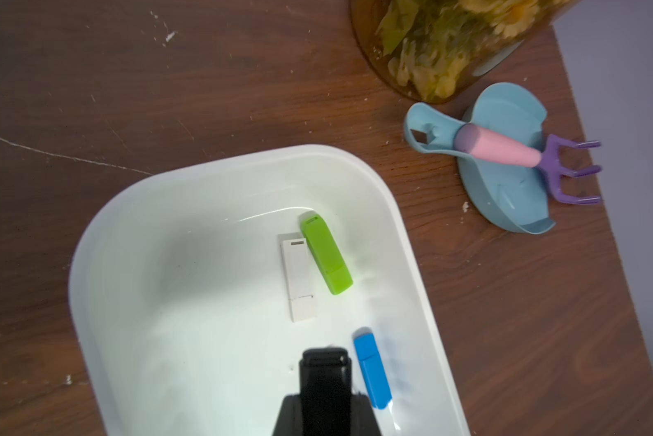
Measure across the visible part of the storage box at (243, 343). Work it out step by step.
True size ~ 16.5 cm
Edges: (93, 388), (425, 290)
Apparent size = sqrt((425 - 93)**2 + (388 - 290)**2) = 346 px
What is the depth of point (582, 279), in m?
0.336
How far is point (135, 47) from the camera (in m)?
0.189
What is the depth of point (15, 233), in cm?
15.8
